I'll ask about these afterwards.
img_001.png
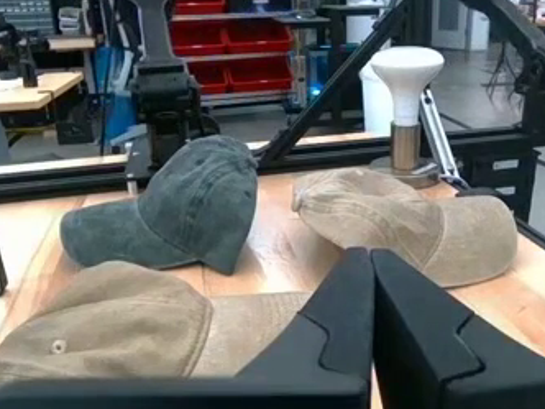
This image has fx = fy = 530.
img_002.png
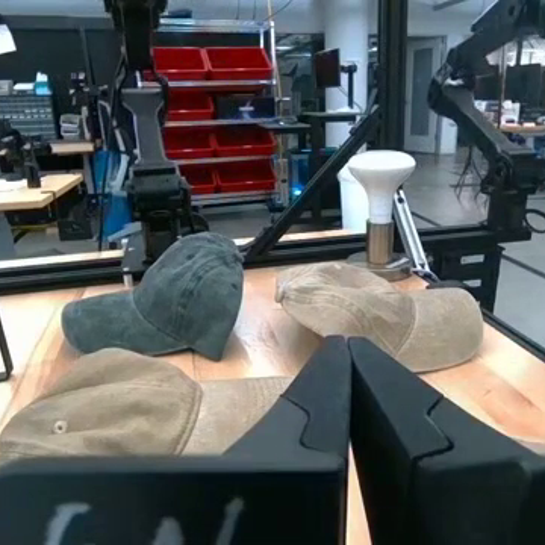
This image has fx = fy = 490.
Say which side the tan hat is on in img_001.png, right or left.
right

